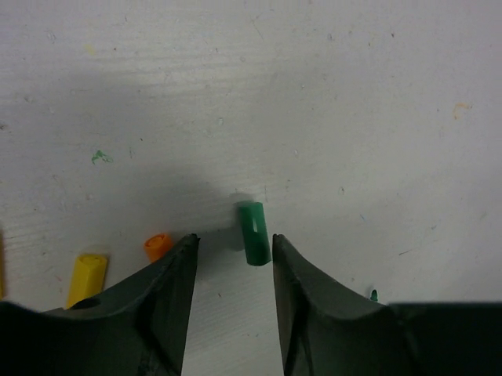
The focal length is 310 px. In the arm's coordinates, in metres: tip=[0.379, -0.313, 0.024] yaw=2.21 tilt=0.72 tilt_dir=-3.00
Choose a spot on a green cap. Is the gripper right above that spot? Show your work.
Green cap: pixel (252, 234)
Spot straight below the gripper: (231, 232)
Error right in the image ≈ 0.008 m
Error up in the image ≈ 0.000 m
Image right, in the arm's axes = (cos(yaw), sin(yaw)) = (cos(2.21), sin(2.21)) = (-0.597, 0.803)
Image up, in the arm's axes = (-sin(yaw), cos(yaw)) = (-0.803, -0.597)
Move = error right × image right + error up × image up = 0.008 × (-0.597, 0.803) + 0.000 × (-0.803, -0.597) = (-0.005, 0.006) m
Goal = tip + move = (0.379, -0.313) + (-0.005, 0.006) = (0.374, -0.307) m
Length of the move = √((-0.005)² + 0.006²) = 0.008 m
Lined up (within 0.02 m)? 0.008 < 0.02, so yes
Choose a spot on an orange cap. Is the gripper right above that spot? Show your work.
Orange cap: pixel (158, 246)
Spot straight below the gripper: (231, 232)
Error right in the image ≈ -0.037 m
Error up in the image ≈ 0.000 m
Image right, in the arm's axes = (cos(yaw), sin(yaw)) = (cos(2.21), sin(2.21)) = (-0.597, 0.803)
Image up, in the arm's axes = (-sin(yaw), cos(yaw)) = (-0.803, -0.597)
Move = error right × image right + error up × image up = -0.037 × (-0.597, 0.803) + 0.000 × (-0.803, -0.597) = (0.022, -0.030) m
Goal = tip + move = (0.379, -0.313) + (0.022, -0.030) = (0.401, -0.343) m
Length of the move = √(0.022² + (-0.030)²) = 0.037 m
Lined up (within 0.02 m)? 0.037 ≥ 0.02, so no
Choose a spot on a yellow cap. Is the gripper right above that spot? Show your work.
Yellow cap: pixel (88, 274)
Spot straight below the gripper: (231, 232)
Error right in the image ≈ -0.066 m
Error up in the image ≈ -0.007 m
Image right, in the arm's axes = (cos(yaw), sin(yaw)) = (cos(2.21), sin(2.21)) = (-0.597, 0.803)
Image up, in the arm's axes = (-sin(yaw), cos(yaw)) = (-0.803, -0.597)
Move = error right × image right + error up × image up = -0.066 × (-0.597, 0.803) + (-0.007) × (-0.803, -0.597) = (0.045, -0.049) m
Goal = tip + move = (0.379, -0.313) + (0.045, -0.049) = (0.424, -0.362) m
Length of the move = √(0.045² + (-0.049)²) = 0.067 m
Lined up (within 0.02 m)? 0.067 ≥ 0.02, so no
